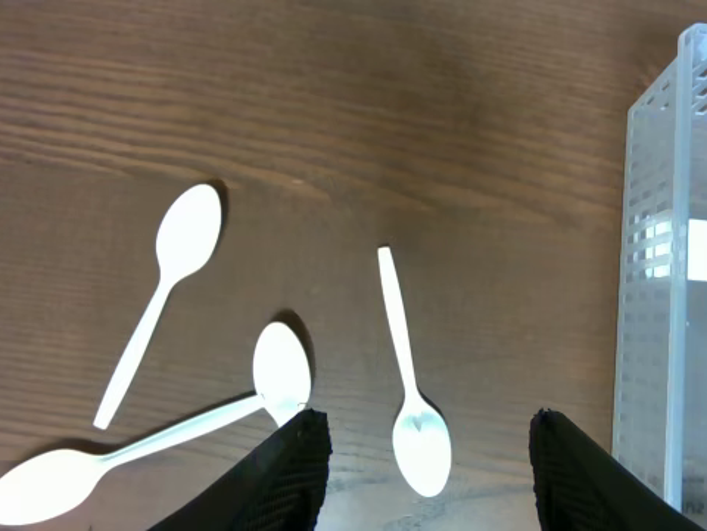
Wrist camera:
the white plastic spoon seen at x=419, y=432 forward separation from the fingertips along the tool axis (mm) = 167
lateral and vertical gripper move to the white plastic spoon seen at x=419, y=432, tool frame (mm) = 3 to the left, then 168 down
